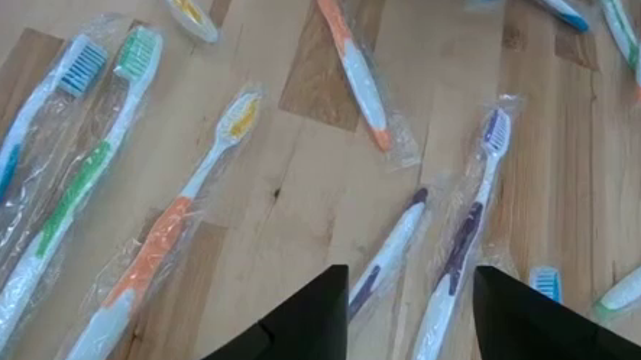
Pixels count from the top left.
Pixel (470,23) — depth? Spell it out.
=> thirty-two centimetres
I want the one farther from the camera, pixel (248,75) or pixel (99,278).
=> pixel (248,75)
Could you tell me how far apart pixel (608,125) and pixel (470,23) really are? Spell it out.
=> twelve centimetres
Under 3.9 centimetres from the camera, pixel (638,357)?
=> no
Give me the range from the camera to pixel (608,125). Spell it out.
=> thirty-two centimetres
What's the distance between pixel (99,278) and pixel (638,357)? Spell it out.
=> twenty-one centimetres
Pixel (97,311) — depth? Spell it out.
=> twenty-one centimetres
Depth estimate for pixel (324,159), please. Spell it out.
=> twenty-six centimetres
